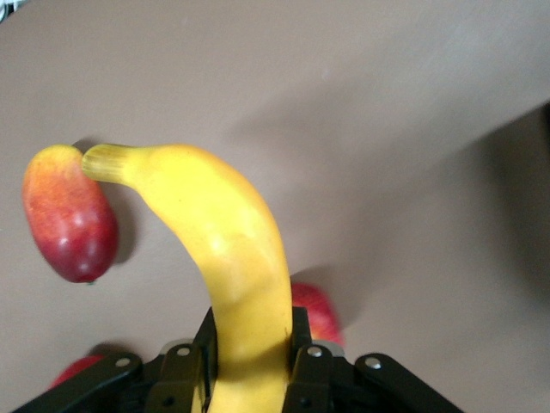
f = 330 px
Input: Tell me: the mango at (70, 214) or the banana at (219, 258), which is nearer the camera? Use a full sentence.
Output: For the mango at (70, 214) versus the banana at (219, 258), closer to the camera is the banana.
